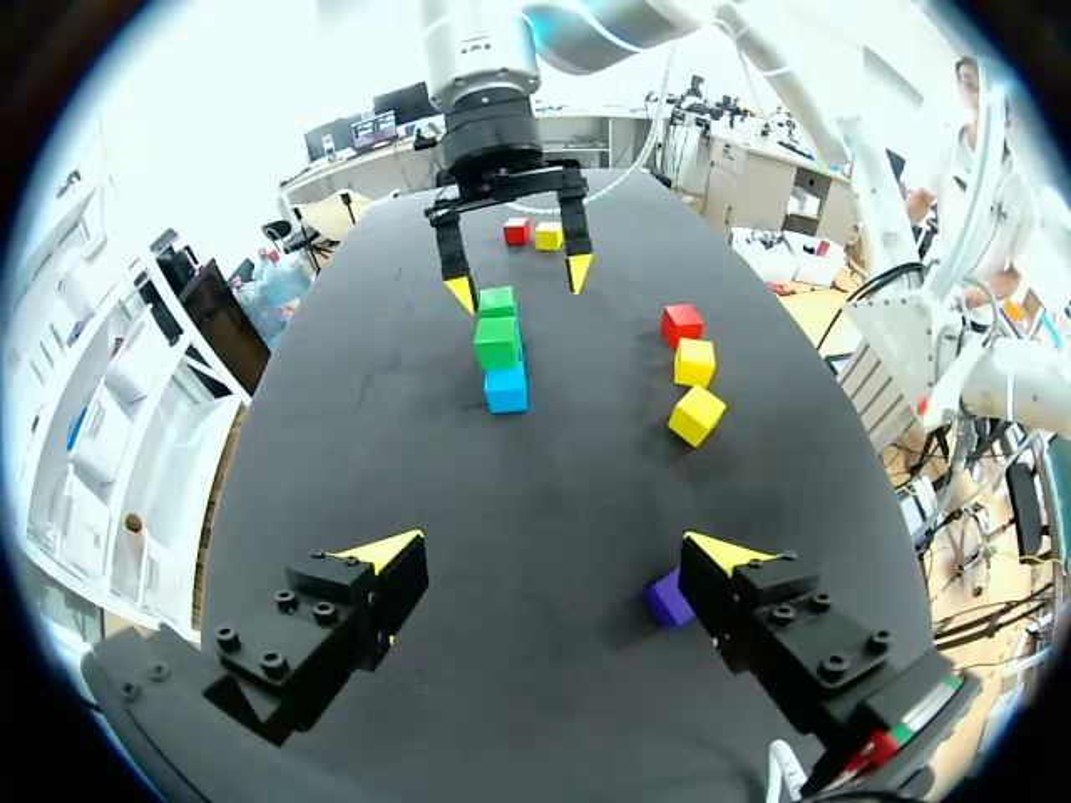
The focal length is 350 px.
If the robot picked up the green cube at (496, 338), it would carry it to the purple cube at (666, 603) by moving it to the right in the frame.
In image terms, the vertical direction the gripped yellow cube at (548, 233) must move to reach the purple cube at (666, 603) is down.
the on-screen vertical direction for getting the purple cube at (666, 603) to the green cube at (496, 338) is up
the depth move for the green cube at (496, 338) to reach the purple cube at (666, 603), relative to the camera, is closer
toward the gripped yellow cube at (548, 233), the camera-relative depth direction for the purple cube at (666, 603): farther
